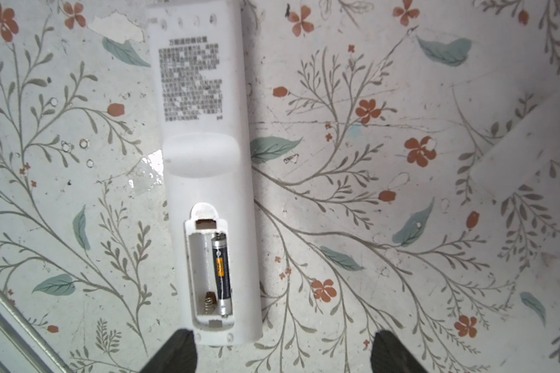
### Would the fingertips overshoot the level of the seated battery seen at (222, 274) were the gripper moved 30mm forward along its axis?
nope

### hey, is the gripper to the right of the seated battery seen at (222, 274) right now?
yep

### On which side of the remote control seen at (207, 153) do the gripper's jaws appear in the photo, left or right?
right

